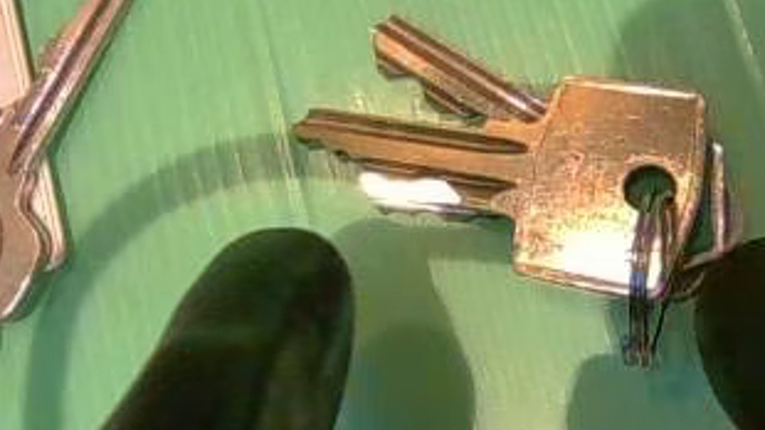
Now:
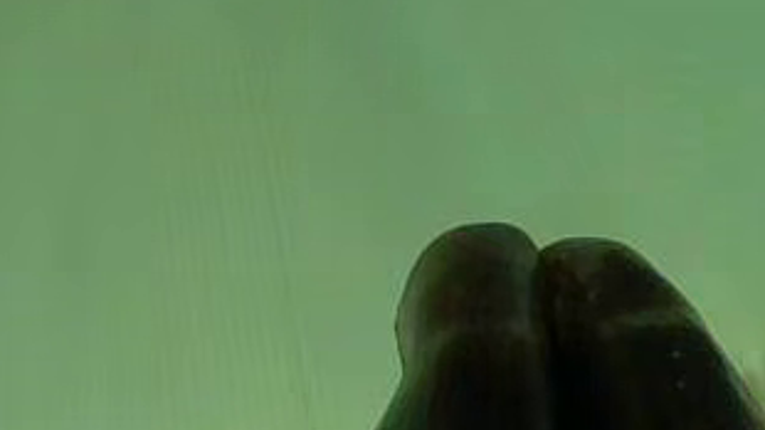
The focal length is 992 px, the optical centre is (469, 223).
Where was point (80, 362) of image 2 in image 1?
out of view
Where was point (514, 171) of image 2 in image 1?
out of view
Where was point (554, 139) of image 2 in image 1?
out of view
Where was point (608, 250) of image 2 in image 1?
on the gripper
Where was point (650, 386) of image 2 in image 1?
on the gripper
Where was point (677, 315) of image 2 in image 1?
on the gripper
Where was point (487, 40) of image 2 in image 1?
out of view
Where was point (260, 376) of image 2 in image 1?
out of view
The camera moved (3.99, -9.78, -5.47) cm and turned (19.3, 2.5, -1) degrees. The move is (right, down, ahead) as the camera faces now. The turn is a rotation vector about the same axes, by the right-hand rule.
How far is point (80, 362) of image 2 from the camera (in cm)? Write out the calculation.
In image 1: out of view, so can't triangulate
Depth ≈ 24.0 cm
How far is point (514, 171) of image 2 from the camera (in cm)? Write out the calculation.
In image 1: out of view, so can't triangulate
Depth ≈ 24.3 cm
